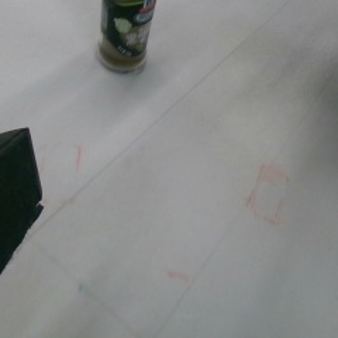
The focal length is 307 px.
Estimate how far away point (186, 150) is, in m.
0.231
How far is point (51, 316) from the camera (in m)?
0.161
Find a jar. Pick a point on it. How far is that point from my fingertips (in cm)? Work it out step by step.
Where the fingertips would meet: at (187, 156), depth ~ 10.8 cm
Jar: at (124, 38), depth ~ 22.0 cm
Ahead = object depth - fingertip depth = 22.0 - 10.8 = 11.2 cm
Right of the fingertips ~ -4.0 cm
Down from the fingertips ~ -8.9 cm
Distance = sqrt(ahead**2 + right**2 + down**2) = sqrt(11.2**2 + (-4.0)**2 + (-8.9)**2) = 14.9 cm
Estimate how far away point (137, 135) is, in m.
0.227
